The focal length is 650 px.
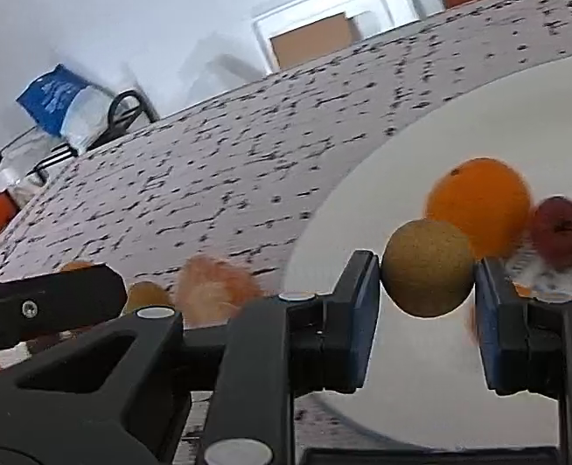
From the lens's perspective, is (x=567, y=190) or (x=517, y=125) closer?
(x=567, y=190)

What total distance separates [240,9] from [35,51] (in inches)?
31.67

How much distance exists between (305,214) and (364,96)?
0.431 ft

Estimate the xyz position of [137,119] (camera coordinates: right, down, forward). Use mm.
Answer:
(-491, -350, 2080)

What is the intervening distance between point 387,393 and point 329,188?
184 millimetres

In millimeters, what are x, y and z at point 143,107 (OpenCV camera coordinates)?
(-473, -388, 2082)

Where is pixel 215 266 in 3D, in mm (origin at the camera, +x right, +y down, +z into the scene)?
(-35, 17, 324)

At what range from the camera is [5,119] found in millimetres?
2322

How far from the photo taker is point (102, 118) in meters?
2.013

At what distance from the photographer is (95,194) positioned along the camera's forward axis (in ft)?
1.878

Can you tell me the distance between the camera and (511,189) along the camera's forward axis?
23.4 centimetres

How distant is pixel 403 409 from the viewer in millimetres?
186

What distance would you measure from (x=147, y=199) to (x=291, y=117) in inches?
5.05

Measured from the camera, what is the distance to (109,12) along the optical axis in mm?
1958

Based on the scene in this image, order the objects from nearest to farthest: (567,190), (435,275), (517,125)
(435,275)
(567,190)
(517,125)

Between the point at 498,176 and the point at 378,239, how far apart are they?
59 millimetres

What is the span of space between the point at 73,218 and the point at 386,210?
0.355m

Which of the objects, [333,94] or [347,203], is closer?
[347,203]

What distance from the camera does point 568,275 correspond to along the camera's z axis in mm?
221

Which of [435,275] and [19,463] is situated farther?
[435,275]

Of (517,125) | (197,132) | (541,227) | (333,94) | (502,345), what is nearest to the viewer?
(502,345)

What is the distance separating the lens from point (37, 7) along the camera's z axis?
6.596 ft

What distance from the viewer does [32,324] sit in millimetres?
163
